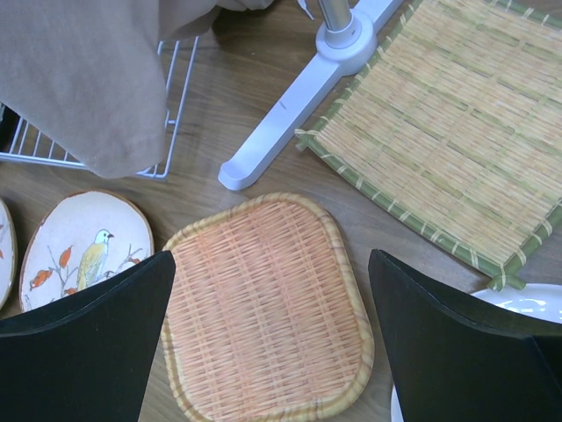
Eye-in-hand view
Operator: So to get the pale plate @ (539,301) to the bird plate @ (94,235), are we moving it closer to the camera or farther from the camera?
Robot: farther
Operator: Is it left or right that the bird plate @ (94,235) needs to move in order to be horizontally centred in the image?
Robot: right
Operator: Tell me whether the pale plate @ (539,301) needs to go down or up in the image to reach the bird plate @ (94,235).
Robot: up
